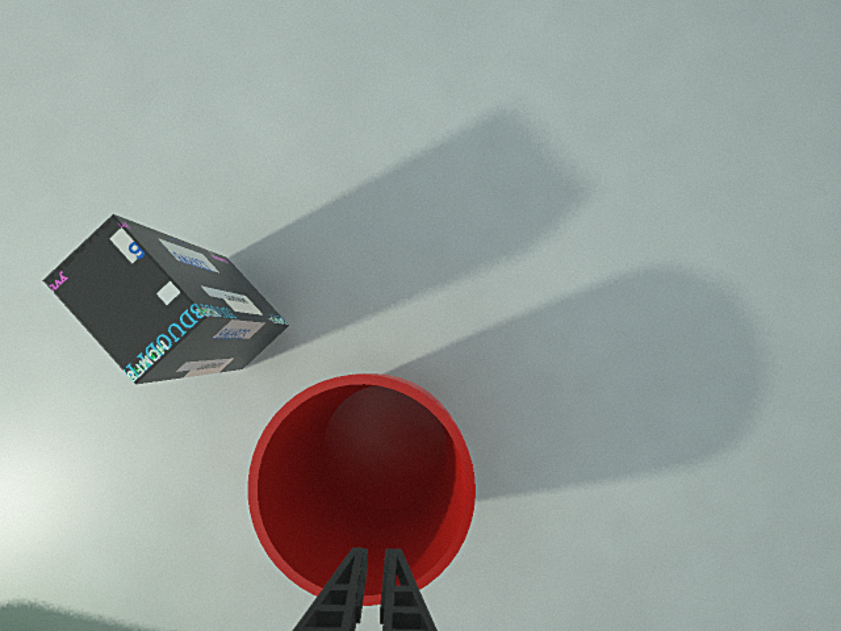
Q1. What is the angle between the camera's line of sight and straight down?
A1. approx. 3 deg

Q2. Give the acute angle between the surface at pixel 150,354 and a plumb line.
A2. approx. 89 deg

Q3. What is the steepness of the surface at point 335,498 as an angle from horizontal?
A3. approx. 84 deg

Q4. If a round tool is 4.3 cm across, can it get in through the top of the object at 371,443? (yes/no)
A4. yes

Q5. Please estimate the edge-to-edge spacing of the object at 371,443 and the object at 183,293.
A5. approx. 3.5 cm

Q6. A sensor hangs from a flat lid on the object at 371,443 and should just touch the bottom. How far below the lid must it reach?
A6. approx. 8.3 cm

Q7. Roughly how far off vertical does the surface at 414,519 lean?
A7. approx. 6 deg

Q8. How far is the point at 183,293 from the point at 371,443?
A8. approx. 12.7 cm

